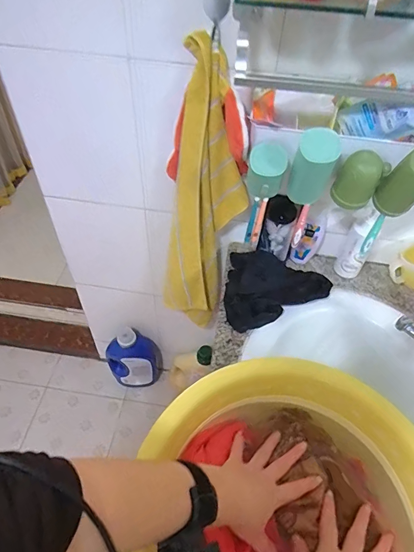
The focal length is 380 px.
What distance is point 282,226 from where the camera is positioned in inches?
34.00

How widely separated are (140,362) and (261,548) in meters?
0.931

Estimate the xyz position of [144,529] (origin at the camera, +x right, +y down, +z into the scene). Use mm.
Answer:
(-54, 221, 334)

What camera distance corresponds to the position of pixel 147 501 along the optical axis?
0.330 m

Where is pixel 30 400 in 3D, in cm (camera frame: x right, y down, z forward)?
(-66.9, 47.2, 145.7)

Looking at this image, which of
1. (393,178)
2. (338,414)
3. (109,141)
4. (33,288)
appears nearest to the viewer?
(338,414)

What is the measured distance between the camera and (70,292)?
1642 mm

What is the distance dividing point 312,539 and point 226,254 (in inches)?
24.95

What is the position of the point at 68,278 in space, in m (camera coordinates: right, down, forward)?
(-0.601, 0.012, 1.670)

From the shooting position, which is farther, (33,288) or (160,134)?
(33,288)

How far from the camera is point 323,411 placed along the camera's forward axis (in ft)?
1.793

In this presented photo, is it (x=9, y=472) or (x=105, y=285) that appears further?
(x=105, y=285)

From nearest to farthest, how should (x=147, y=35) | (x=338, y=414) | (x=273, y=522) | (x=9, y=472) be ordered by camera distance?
(x=9, y=472) → (x=273, y=522) → (x=338, y=414) → (x=147, y=35)

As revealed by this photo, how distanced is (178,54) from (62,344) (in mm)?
1201

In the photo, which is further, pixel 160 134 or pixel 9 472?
pixel 160 134

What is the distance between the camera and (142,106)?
0.752 metres

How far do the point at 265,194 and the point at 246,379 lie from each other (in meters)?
0.316

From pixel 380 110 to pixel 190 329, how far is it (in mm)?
946

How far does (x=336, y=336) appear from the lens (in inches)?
32.31

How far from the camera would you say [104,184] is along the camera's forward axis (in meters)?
0.923

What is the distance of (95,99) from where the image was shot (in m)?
0.789

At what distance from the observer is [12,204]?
6.296 ft

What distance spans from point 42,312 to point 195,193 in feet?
3.639
